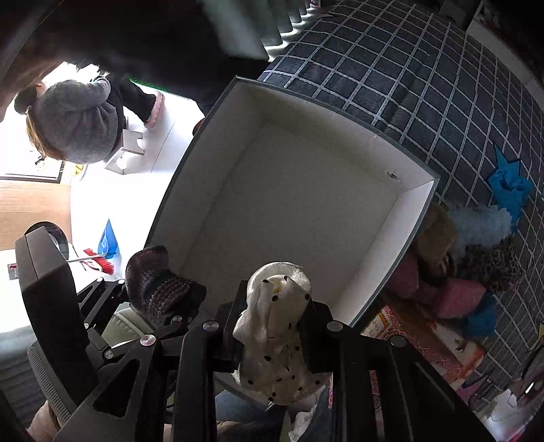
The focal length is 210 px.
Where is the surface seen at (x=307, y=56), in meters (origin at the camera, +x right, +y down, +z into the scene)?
(0.050, -0.259, 0.227)

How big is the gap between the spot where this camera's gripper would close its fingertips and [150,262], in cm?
10.1

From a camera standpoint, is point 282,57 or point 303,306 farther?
point 282,57

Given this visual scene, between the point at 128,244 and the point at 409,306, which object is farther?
the point at 128,244

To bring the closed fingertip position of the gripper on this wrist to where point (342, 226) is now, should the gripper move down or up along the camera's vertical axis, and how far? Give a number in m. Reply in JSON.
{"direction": "up", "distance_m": 0.042}

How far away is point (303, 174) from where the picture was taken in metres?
0.24

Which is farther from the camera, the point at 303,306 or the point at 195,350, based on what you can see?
the point at 303,306

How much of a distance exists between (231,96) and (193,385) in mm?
218

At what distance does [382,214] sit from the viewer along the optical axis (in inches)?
8.60

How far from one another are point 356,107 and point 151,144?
1.14 metres

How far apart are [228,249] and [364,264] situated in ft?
0.54

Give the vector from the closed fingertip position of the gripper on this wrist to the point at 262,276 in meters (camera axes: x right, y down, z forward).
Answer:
(-0.006, -0.015, -0.031)

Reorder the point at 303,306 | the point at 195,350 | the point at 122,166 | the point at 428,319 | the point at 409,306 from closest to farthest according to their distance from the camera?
1. the point at 195,350
2. the point at 303,306
3. the point at 428,319
4. the point at 409,306
5. the point at 122,166

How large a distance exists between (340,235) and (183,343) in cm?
20.1

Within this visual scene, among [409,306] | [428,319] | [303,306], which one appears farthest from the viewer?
[409,306]

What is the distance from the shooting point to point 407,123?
205 mm

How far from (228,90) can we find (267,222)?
155mm

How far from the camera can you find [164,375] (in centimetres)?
6.0

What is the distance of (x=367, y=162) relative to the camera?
20.0cm

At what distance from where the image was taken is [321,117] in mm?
172

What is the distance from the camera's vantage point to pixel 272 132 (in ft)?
0.79

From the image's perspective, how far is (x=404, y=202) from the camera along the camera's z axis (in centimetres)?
18.1

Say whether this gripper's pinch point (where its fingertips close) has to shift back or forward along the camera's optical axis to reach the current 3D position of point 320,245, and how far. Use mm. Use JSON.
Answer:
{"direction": "forward", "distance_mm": 106}

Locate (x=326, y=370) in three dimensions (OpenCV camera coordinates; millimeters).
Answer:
(20, 54, 68)

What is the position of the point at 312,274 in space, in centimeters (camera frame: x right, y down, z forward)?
(4.5, 4.9, 23.8)

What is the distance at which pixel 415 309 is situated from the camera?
18.5 centimetres

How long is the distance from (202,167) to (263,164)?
0.08 meters
